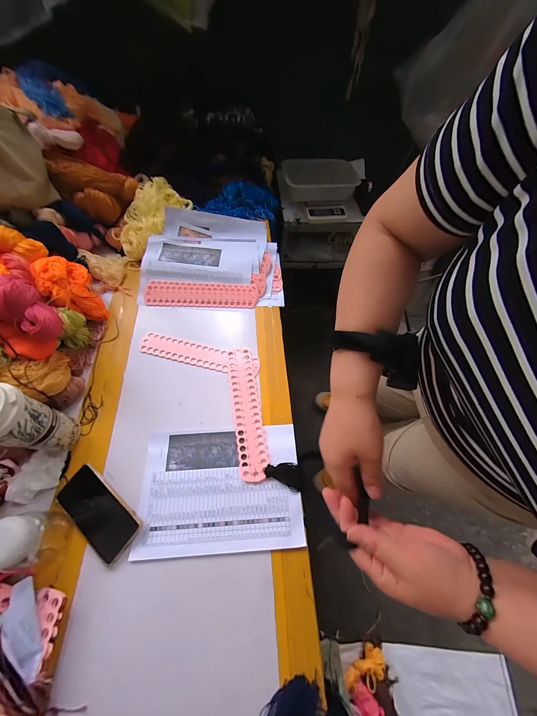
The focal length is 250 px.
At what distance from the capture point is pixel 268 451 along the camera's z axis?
0.51 meters

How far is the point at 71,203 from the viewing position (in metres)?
0.70

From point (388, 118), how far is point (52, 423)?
59.53 inches

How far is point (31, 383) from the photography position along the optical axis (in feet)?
1.59

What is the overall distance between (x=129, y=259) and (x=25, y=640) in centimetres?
79.6

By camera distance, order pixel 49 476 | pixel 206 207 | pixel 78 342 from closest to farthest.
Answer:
1. pixel 49 476
2. pixel 78 342
3. pixel 206 207

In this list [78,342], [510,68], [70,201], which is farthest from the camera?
[70,201]

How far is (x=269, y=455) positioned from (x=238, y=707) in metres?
0.34

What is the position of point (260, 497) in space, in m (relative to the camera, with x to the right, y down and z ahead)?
(-0.014, 0.260, 0.475)

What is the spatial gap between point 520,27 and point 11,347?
1.88m

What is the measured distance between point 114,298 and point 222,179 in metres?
0.55

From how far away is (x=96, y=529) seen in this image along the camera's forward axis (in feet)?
1.56

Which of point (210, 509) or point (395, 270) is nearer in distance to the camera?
point (395, 270)

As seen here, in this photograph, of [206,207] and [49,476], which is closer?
[49,476]

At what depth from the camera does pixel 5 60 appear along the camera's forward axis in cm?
86.3

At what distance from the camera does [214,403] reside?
1.843ft

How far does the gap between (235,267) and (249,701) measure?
0.82 metres

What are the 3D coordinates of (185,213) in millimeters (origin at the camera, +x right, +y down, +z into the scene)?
(-250, -434, 761)

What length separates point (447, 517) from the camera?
3.472ft

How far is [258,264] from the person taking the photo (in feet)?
2.41

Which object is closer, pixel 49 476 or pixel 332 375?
pixel 332 375

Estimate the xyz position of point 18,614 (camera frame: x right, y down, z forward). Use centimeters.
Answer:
(-34.0, 34.9, 34.6)

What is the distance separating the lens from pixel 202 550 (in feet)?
1.42
